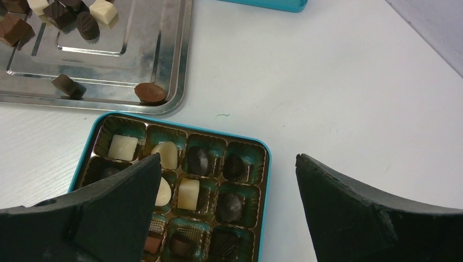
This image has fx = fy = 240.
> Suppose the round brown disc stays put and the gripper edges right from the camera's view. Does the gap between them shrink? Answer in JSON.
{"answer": "no"}
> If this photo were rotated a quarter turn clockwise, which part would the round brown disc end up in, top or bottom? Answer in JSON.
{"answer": "top"}
